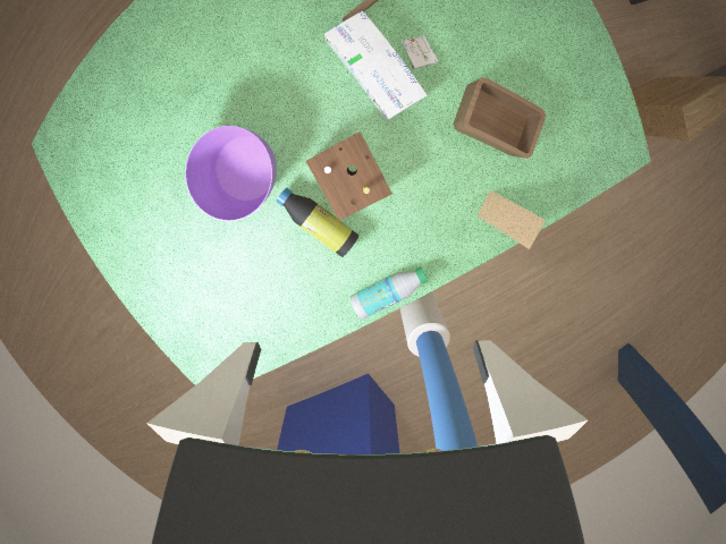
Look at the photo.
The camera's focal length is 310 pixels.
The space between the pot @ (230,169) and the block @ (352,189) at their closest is 5 cm.
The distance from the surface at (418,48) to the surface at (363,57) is 10 cm.
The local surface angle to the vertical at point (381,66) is 90 deg.
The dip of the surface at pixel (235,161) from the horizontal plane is 0 deg.
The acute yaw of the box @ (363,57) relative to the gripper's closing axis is 56 deg.
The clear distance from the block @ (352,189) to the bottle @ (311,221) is 1 cm.
